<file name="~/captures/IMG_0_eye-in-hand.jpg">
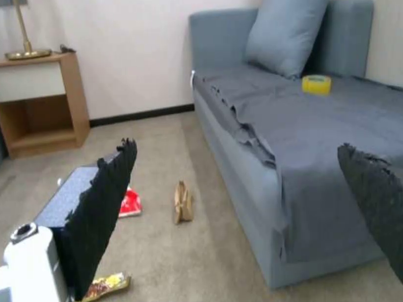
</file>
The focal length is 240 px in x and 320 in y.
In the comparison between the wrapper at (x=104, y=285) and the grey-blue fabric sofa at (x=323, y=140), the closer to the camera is the grey-blue fabric sofa.
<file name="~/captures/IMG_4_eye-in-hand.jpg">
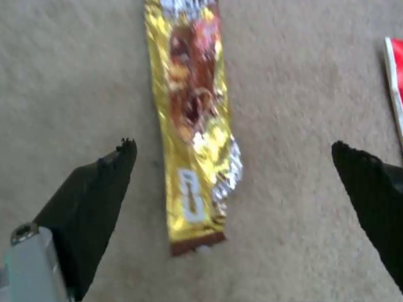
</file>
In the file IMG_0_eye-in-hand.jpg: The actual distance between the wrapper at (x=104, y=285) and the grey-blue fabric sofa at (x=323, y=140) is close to 719mm.
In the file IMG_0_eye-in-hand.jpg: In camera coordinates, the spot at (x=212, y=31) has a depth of 1726mm.
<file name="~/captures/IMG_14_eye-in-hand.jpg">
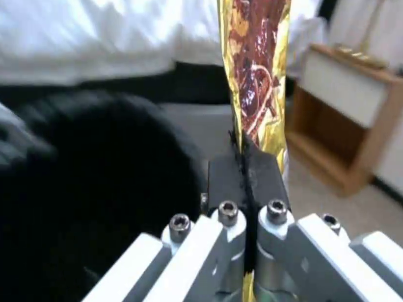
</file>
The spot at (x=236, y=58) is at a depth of 131mm.
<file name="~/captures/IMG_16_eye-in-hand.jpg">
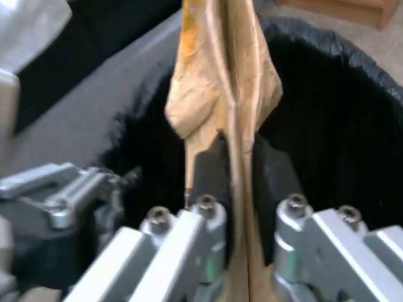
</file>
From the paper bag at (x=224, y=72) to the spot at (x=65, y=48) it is 547mm.
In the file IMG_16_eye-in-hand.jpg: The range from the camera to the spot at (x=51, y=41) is 517mm.
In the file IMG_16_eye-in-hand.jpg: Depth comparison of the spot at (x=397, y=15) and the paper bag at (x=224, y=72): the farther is the spot at (x=397, y=15).
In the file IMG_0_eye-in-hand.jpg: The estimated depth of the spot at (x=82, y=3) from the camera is 1691mm.
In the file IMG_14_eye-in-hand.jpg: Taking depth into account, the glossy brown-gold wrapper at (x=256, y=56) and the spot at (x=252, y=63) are 3mm apart.
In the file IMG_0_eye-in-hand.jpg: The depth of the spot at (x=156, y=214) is 1016mm.
